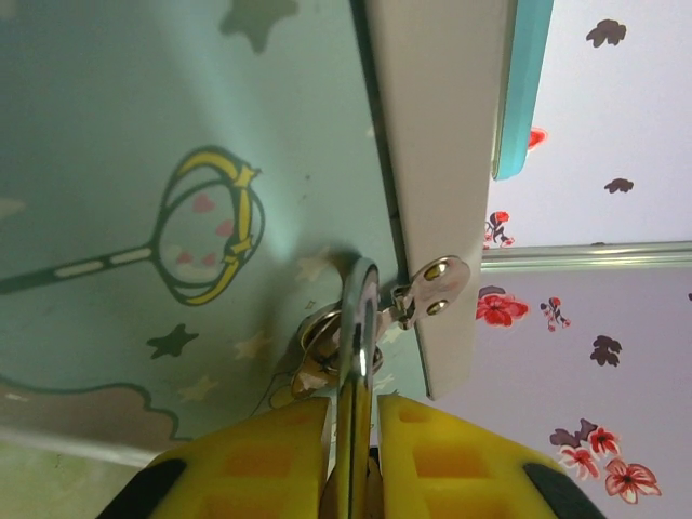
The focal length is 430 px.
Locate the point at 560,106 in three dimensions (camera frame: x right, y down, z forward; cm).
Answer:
(29.6, -21.0, 58.1)

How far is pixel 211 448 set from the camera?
69mm

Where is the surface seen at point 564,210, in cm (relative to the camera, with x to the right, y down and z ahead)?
(38.3, -8.5, 73.9)

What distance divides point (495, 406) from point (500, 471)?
71.2 centimetres

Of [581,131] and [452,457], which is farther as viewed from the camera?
[581,131]

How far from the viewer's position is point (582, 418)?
66.6 cm

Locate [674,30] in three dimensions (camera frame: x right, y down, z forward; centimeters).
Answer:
(38.1, -26.5, 49.1)

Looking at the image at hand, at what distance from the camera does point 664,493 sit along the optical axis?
592mm

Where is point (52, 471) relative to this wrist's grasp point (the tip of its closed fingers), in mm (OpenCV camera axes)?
(-96, 39, 41)

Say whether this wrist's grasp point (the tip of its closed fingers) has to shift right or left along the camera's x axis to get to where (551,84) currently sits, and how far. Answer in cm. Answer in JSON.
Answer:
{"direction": "right", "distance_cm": 27.1}

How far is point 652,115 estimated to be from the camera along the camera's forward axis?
57.8 centimetres

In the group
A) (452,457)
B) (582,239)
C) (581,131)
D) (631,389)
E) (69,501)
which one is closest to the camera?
(452,457)

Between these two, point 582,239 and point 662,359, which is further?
point 582,239

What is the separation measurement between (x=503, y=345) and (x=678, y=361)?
0.271 m

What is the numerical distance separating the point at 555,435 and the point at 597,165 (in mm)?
426

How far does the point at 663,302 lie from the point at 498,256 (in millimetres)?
288

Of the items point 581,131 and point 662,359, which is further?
point 662,359

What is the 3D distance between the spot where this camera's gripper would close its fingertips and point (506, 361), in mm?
720

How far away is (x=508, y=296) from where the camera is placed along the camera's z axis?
2.665ft

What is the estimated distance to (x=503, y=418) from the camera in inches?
27.12

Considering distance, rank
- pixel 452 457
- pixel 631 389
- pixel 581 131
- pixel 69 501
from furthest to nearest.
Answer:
pixel 631 389, pixel 581 131, pixel 69 501, pixel 452 457

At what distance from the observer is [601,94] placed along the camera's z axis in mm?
561

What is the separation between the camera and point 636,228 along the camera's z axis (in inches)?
29.76

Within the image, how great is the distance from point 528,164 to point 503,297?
26.6 cm

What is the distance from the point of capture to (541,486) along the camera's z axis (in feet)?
0.191

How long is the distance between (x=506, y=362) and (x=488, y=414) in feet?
0.324

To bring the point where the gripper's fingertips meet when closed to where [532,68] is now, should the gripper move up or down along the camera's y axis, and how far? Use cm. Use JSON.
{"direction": "up", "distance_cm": 13.6}
